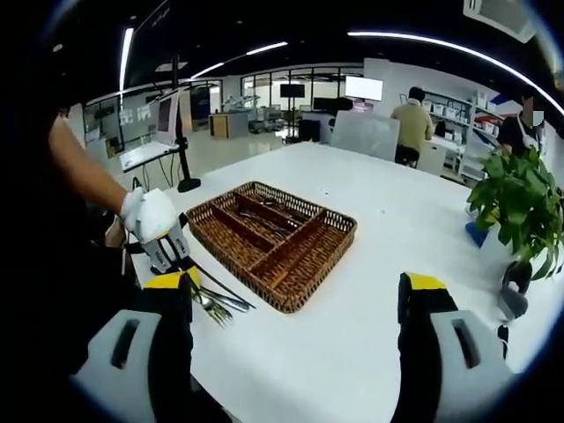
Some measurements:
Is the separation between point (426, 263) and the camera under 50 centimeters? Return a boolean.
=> True
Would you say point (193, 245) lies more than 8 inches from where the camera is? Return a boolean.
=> True
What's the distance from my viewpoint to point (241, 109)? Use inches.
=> Roughly 200.4 inches
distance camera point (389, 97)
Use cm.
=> Roughly 396.1 centimeters
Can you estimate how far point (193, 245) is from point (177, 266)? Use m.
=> Roughly 0.138 meters
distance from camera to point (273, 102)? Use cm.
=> Roughly 577.3 centimeters
